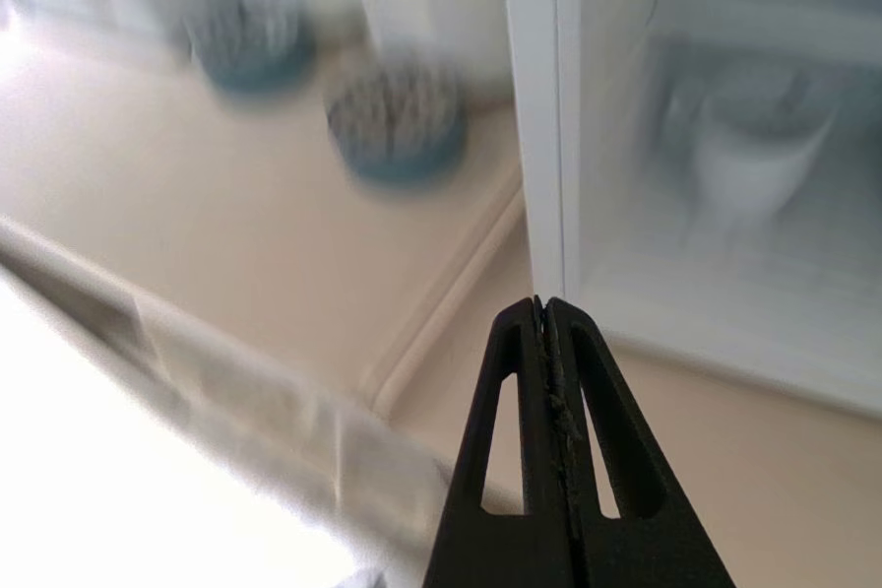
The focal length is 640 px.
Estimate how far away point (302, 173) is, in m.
0.638
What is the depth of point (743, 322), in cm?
41.8
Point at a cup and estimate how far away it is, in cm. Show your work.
Location: (768, 109)
Edges: (713, 224), (790, 67)
Size in the image = √((790 − 713)² + (224 − 67)²) = 175 px
Real size ≈ 12.4 cm
Depth = focal length × real size / size in the image = 640 × 12.4 / 175 = 45.3 cm
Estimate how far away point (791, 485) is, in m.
0.407
